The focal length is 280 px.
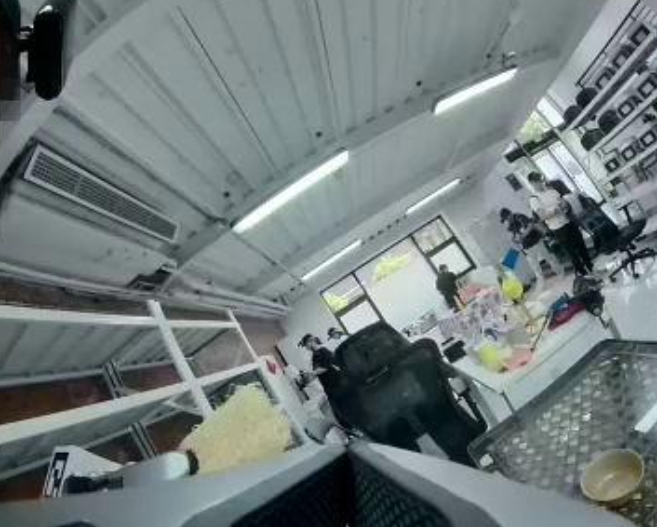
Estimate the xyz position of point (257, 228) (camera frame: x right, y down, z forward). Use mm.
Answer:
(-801, -408, 3188)

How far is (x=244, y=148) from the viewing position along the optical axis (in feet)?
7.015

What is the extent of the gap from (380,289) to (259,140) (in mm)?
3119

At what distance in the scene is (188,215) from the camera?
93.28 inches

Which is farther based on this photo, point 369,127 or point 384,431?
point 369,127

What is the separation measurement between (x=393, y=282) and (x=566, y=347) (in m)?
3.882

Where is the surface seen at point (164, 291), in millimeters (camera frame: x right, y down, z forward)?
(-1508, 224, 2411)

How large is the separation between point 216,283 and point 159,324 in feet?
7.457

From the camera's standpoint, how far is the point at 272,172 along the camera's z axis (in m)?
2.561

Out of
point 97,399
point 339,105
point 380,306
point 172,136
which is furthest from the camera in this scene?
point 380,306

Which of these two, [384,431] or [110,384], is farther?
[110,384]

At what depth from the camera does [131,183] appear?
1.746 meters

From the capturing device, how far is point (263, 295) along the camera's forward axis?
4.407m

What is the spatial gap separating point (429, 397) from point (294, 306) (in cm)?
399.7

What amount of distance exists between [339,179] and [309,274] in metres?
1.762

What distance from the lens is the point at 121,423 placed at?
1.137 meters

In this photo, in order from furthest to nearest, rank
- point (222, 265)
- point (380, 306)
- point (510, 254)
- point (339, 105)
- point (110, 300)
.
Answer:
point (380, 306), point (222, 265), point (339, 105), point (110, 300), point (510, 254)

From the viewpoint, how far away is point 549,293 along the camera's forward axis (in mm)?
996

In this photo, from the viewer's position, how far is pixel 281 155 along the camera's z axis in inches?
96.32

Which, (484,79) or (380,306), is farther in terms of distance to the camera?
(380,306)

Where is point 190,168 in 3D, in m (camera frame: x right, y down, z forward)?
(-1.022, -0.721, 1.993)

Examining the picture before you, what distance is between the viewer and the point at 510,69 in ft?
7.460

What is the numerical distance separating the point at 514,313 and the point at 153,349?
7.173 ft
